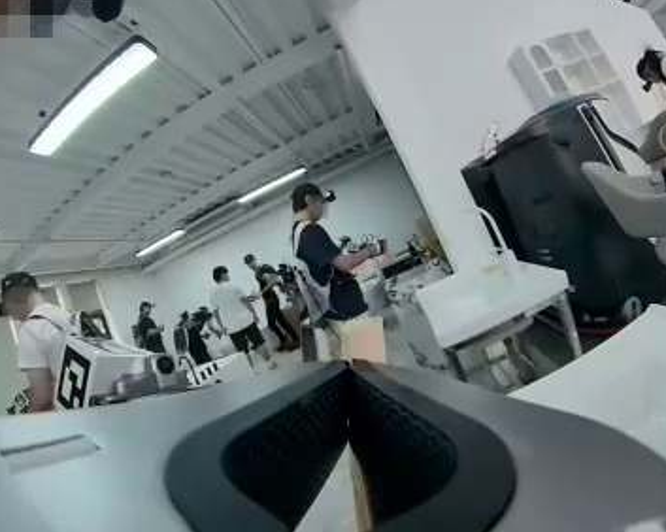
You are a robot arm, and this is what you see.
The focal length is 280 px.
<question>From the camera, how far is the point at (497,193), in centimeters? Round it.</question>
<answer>around 163 cm</answer>
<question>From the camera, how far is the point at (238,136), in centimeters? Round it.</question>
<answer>around 311 cm</answer>
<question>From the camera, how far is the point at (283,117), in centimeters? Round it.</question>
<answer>around 312 cm</answer>
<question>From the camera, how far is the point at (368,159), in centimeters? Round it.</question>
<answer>around 437 cm</answer>
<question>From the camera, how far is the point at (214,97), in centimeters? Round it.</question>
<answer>around 215 cm</answer>
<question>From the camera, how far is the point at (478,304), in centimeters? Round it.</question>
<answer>around 95 cm</answer>
